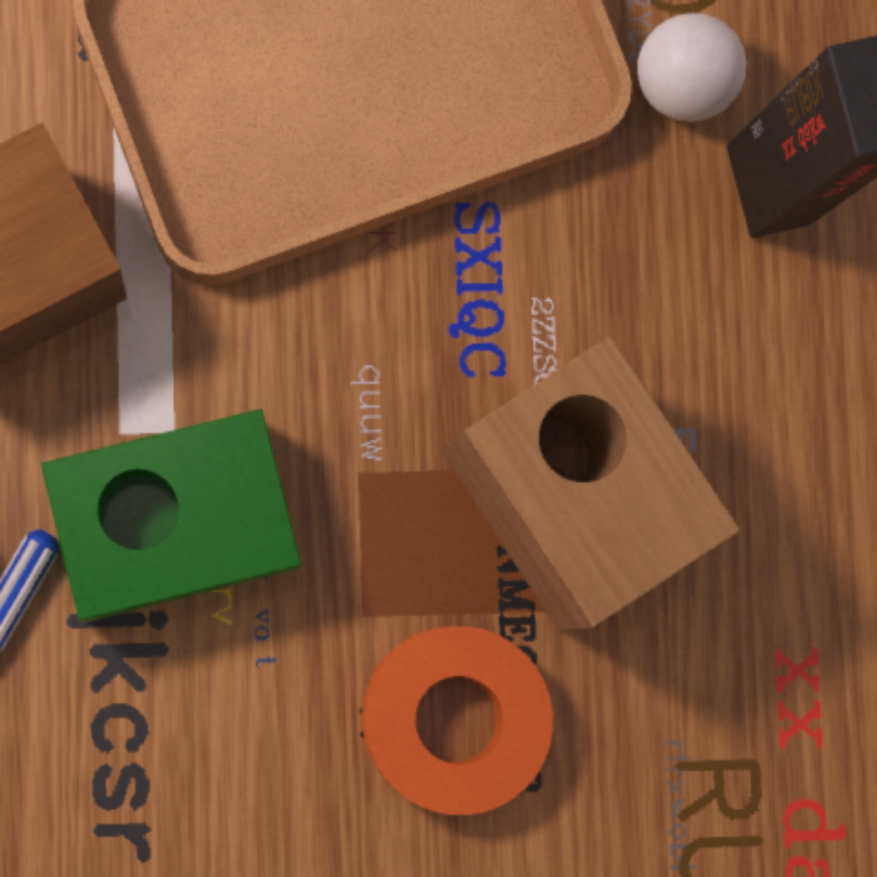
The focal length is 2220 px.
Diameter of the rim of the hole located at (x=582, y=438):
0.030 meters
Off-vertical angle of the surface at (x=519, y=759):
90°
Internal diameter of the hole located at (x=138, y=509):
0.029 meters
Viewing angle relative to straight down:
8°
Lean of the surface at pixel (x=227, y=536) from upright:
90°
